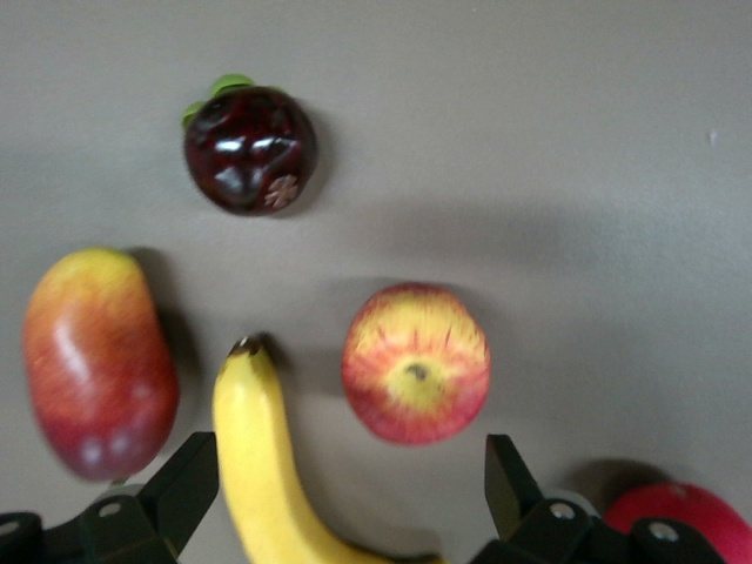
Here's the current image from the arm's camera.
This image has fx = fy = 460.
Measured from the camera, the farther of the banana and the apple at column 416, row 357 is the banana.
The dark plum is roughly 2.2 inches across.
